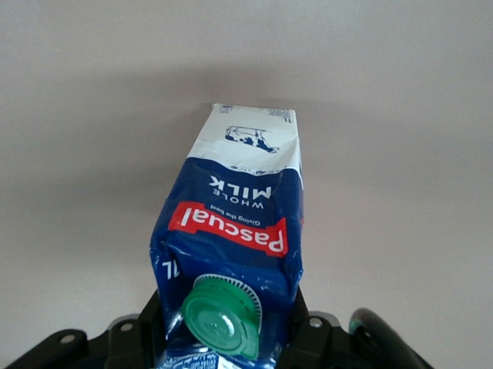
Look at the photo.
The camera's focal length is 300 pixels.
**What width must the gripper clear to close on the green cap near x=222, y=309? Tell me briefly.**
About 0.030 m.

**Which is the far one, the green cap near x=222, y=309 or the milk near x=235, y=223? Tell me briefly.**
The more distant is the milk.

